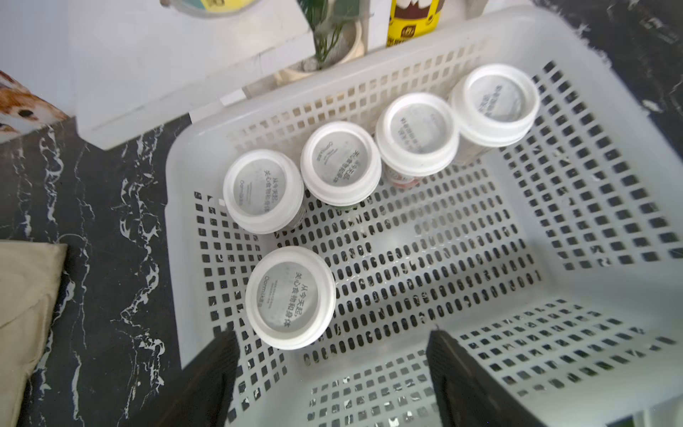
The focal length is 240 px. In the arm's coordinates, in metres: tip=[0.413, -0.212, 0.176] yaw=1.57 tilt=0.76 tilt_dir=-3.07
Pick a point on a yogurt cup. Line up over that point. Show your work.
Yogurt cup: pixel (290, 295)
Going straight down, the gripper lands at: (345, 307)
Error right in the picture ≈ -0.038 m
Error up in the picture ≈ 0.014 m
Picture right, in the arm's axes = (cos(yaw), sin(yaw)) = (cos(1.57), sin(1.57)) = (0.001, 1.000)
Picture up, in the arm's axes = (-sin(yaw), cos(yaw)) = (-1.000, 0.001)
Move = error right * picture right + error up * picture up = -0.038 * (0.001, 1.000) + 0.014 * (-1.000, 0.001) = (-0.014, -0.038) m
Target = tip + move = (0.413, -0.212) + (-0.014, -0.038) = (0.399, -0.250) m
Length of the move = sqrt((-0.014)^2 + (-0.038)^2) = 0.040 m
Already lined up (within 0.02 m)? 0.040 >= 0.02, so no
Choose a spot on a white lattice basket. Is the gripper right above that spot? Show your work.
White lattice basket: pixel (527, 252)
Going straight down, the gripper lands at: (345, 307)
Error right in the picture ≈ 0.190 m
Error up in the picture ≈ 0.050 m
Picture right, in the arm's axes = (cos(yaw), sin(yaw)) = (cos(1.57), sin(1.57)) = (0.001, 1.000)
Picture up, in the arm's axes = (-sin(yaw), cos(yaw)) = (-1.000, 0.001)
Move = error right * picture right + error up * picture up = 0.190 * (0.001, 1.000) + 0.050 * (-1.000, 0.001) = (-0.050, 0.190) m
Target = tip + move = (0.413, -0.212) + (-0.050, 0.190) = (0.363, -0.022) m
Length of the move = sqrt((-0.050)^2 + 0.190^2) = 0.196 m
Lined up (within 0.02 m)? 0.196 >= 0.02, so no
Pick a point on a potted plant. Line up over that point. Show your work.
Potted plant: pixel (331, 15)
Going straight down, the gripper lands at: (345, 307)
Error right in the picture ≈ -0.005 m
Error up in the picture ≈ 0.235 m
Picture right, in the arm's axes = (cos(yaw), sin(yaw)) = (cos(1.57), sin(1.57)) = (0.001, 1.000)
Picture up, in the arm's axes = (-sin(yaw), cos(yaw)) = (-1.000, 0.001)
Move = error right * picture right + error up * picture up = -0.005 * (0.001, 1.000) + 0.235 * (-1.000, 0.001) = (-0.235, -0.005) m
Target = tip + move = (0.413, -0.212) + (-0.235, -0.005) = (0.178, -0.217) m
Length of the move = sqrt((-0.235)^2 + (-0.005)^2) = 0.235 m
Already lined up (within 0.02 m)? 0.235 >= 0.02, so no
